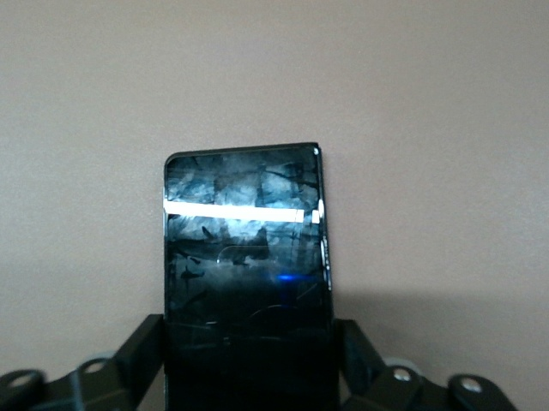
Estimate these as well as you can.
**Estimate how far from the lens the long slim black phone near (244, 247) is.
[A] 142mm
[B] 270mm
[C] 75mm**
[A] 142mm

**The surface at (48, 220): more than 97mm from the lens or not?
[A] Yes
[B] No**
[A] Yes

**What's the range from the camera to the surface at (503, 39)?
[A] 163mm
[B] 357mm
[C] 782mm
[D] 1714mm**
[A] 163mm

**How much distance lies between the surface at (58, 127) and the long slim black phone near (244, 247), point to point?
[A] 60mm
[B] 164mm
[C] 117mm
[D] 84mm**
[C] 117mm

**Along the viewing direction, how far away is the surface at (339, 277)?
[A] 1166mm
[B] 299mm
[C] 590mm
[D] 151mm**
[D] 151mm

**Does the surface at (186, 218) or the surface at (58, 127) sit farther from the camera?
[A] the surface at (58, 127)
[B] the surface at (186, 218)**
[A] the surface at (58, 127)

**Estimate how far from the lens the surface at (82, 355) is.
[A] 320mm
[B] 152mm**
[B] 152mm

